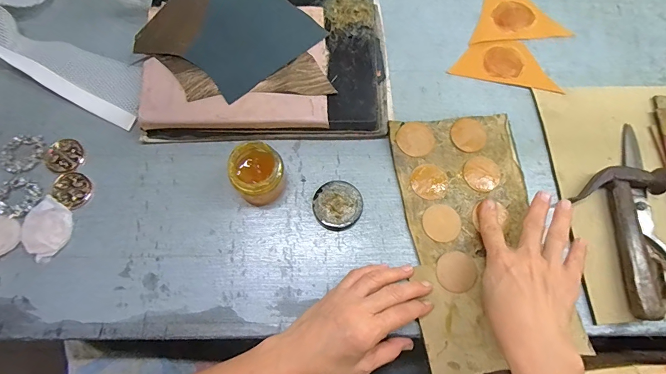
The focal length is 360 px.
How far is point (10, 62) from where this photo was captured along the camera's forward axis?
0.45 metres

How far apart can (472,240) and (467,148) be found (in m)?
0.11

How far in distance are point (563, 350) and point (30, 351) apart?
1.37 m

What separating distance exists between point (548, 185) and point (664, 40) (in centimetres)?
30.2

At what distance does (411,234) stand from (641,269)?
24.8 cm

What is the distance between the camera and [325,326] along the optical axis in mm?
351

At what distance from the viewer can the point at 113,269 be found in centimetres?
40.1

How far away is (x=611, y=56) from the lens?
0.51m

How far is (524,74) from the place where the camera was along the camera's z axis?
1.615 feet

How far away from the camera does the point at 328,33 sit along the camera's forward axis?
0.46 m

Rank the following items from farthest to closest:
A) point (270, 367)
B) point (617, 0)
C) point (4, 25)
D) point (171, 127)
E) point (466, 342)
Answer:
point (617, 0), point (4, 25), point (171, 127), point (466, 342), point (270, 367)

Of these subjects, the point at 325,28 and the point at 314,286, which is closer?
the point at 314,286

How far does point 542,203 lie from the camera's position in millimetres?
398

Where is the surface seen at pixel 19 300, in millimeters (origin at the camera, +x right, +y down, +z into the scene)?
(-341, 124, 389)

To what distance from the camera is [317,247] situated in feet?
1.37

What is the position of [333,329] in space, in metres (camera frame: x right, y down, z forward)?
(0.001, 0.137, 0.345)

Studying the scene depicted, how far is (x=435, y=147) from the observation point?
45.1 centimetres

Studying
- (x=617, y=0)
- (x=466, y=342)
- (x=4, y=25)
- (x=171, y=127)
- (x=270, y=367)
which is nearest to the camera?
(x=270, y=367)

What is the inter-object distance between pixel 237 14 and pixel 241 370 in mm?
398

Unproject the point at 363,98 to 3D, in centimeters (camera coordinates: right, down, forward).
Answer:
(3.7, -10.7, 43.5)

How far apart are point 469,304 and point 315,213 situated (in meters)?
0.20

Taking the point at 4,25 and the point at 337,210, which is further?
the point at 4,25

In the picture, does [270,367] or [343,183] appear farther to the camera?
[343,183]
